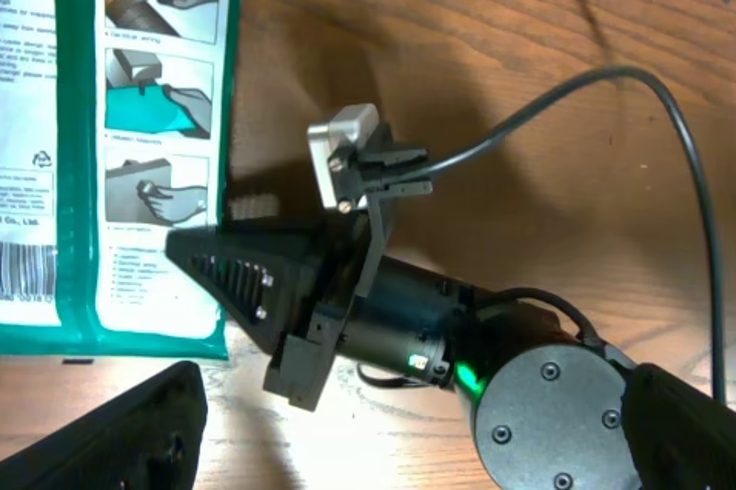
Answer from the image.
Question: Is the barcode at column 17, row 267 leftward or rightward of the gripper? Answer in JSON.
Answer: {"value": "left"}

